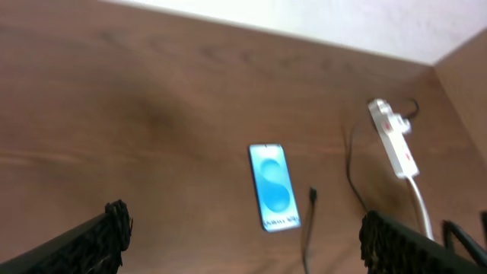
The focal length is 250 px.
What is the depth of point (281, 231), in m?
0.435
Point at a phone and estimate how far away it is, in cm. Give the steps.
Position in the image: (279, 215)
Edge pixels: (265, 144), (282, 229)
Span in pixels = √((282 - 265)² + (229 - 144)²) = 87 px
True span ≈ 16.0 cm
Distance from the camera = focal length · true span / span in pixels = 250 · 16.0 / 87 = 46.0 cm
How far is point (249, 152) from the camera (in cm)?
47.4
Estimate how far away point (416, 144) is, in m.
0.685
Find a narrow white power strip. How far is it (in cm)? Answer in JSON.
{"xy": [393, 126], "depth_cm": 59.0}
